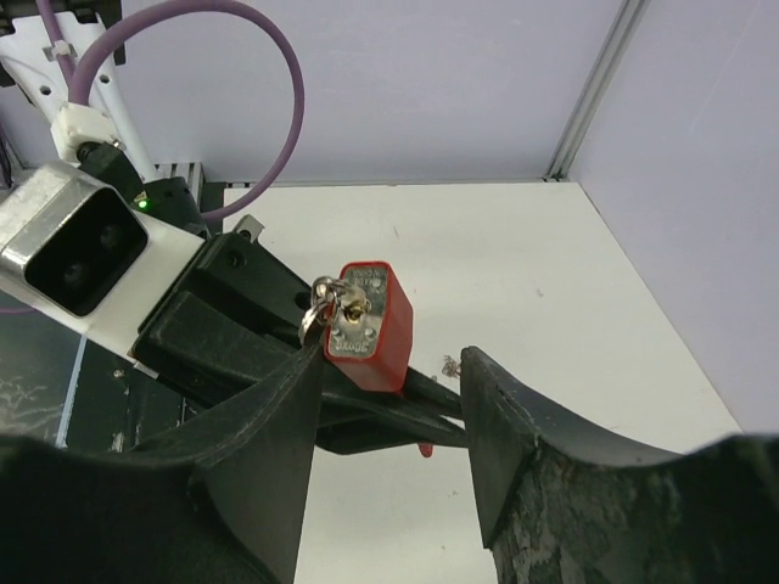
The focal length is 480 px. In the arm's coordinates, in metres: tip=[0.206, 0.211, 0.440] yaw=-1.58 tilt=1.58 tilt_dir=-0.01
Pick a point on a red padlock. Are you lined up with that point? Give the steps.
Red padlock: pixel (369, 337)
Where the gripper would land if it went straight down: (391, 357)
Gap right in the picture ≈ -0.008 m
Gap up in the picture ≈ -0.002 m
Picture right, in the arm's axes = (cos(yaw), sin(yaw)) = (cos(-1.58), sin(-1.58)) = (-0.009, -1.000)
Picture up, in the arm's axes = (-sin(yaw), cos(yaw)) = (1.000, -0.009)
Move = gap right × picture right + gap up × picture up = -0.008 × (-0.009, -1.000) + (-0.002) × (1.000, -0.009) = (-0.002, 0.008) m
Goal = tip + move = (0.206, 0.211) + (-0.002, 0.008) = (0.204, 0.219) m
Distance to move = √((-0.002)² + 0.008²) = 0.008 m
Lined up (within 0.02 m)? 0.008 < 0.02, so yes
